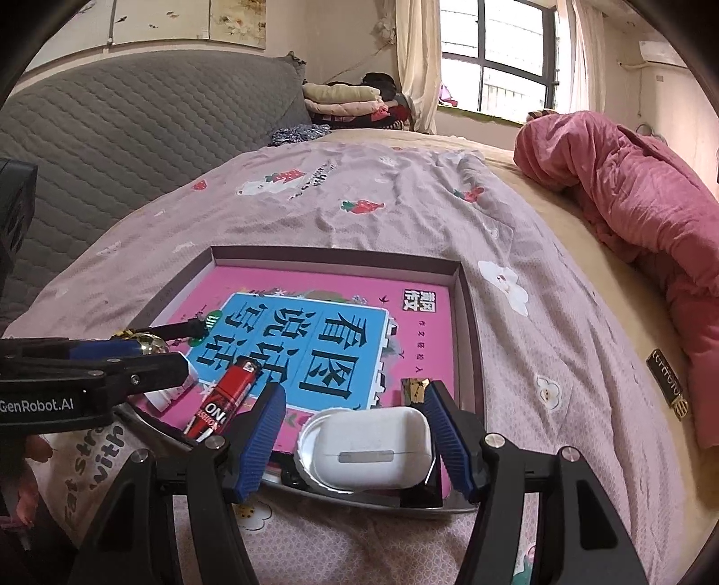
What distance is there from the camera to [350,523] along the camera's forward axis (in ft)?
0.42

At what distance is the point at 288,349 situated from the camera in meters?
0.22

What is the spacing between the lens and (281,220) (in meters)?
0.42

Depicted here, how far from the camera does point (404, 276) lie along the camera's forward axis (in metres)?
0.28

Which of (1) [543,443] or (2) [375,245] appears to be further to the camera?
(2) [375,245]

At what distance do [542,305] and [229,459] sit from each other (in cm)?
33.2

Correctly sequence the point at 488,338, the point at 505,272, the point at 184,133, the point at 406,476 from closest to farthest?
the point at 406,476, the point at 488,338, the point at 505,272, the point at 184,133

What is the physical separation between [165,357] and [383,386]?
5.70 inches

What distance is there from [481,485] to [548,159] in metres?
0.87

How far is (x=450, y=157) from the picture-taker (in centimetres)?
71.1

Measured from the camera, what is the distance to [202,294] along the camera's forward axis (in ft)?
0.93

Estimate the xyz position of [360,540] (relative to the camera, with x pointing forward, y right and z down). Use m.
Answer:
(0.122, 0.002, 0.132)

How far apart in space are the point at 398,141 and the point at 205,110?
85.5 cm

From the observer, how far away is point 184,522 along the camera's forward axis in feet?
0.39

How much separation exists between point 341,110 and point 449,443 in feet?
6.35

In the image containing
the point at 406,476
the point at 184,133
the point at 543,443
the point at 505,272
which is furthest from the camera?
the point at 184,133

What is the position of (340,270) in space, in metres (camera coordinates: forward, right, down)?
(0.298, -0.018, -0.048)

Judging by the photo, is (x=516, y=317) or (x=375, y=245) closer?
(x=516, y=317)

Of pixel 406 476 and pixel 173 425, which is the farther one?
pixel 173 425

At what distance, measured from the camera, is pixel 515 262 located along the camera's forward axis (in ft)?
1.10

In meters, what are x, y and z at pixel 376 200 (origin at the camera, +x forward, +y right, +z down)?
(0.470, 0.035, -0.206)

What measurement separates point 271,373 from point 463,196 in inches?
19.88

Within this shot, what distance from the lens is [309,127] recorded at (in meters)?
1.32
